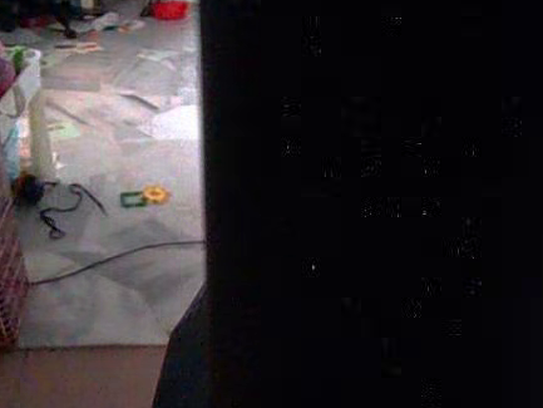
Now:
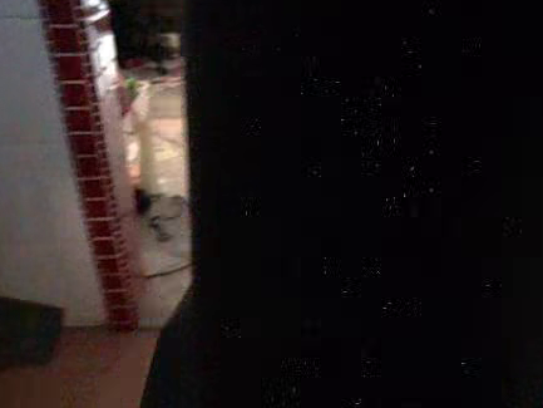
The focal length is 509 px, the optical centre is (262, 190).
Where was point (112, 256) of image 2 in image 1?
out of view
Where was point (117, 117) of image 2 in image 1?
out of view
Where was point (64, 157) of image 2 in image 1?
out of view
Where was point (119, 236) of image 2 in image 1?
out of view
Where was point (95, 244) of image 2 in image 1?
out of view
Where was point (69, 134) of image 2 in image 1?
out of view
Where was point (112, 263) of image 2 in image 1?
out of view
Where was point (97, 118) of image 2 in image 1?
out of view
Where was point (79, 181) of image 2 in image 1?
out of view
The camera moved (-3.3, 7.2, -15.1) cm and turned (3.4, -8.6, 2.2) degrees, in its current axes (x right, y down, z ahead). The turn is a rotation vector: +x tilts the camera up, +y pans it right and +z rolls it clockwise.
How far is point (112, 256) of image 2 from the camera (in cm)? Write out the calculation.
Match in image 1: out of view, so can't triangulate
Depth ≈ 112.7 cm
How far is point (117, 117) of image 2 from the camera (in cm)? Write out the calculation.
Match in image 1: out of view, so can't triangulate
Depth ≈ 110.0 cm
